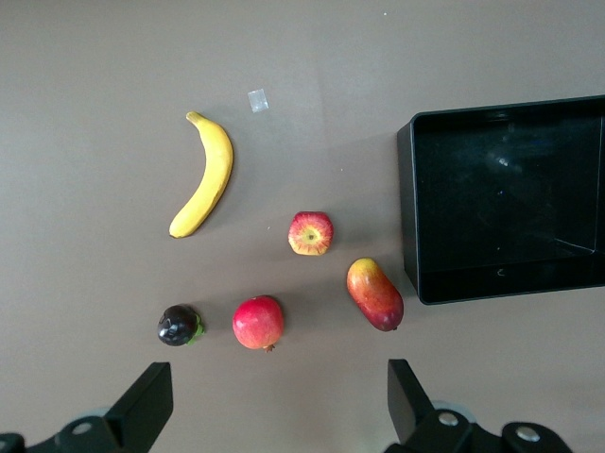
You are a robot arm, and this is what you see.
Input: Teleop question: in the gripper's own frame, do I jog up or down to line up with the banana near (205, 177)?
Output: Up.
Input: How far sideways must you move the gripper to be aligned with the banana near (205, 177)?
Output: Left by 13.4 centimetres.
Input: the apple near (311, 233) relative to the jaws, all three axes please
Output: Right by 1.8 centimetres / up by 2.7 centimetres / forward by 35.5 centimetres.
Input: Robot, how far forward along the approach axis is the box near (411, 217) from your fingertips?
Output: Approximately 32.9 centimetres.
